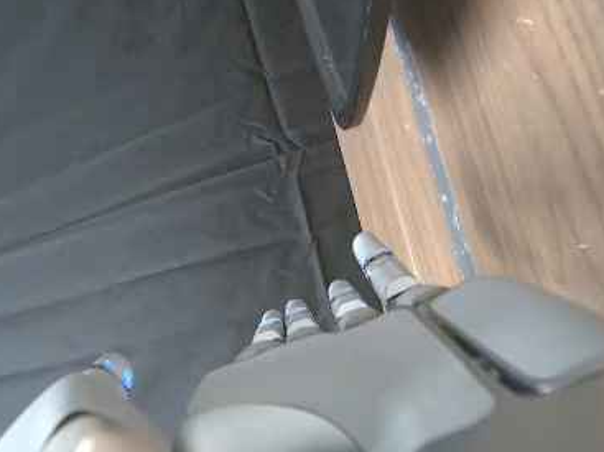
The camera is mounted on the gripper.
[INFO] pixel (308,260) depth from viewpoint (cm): 51
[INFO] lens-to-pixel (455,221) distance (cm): 25
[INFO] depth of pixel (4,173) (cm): 53
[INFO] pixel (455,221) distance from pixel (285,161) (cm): 31
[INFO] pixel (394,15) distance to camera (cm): 27
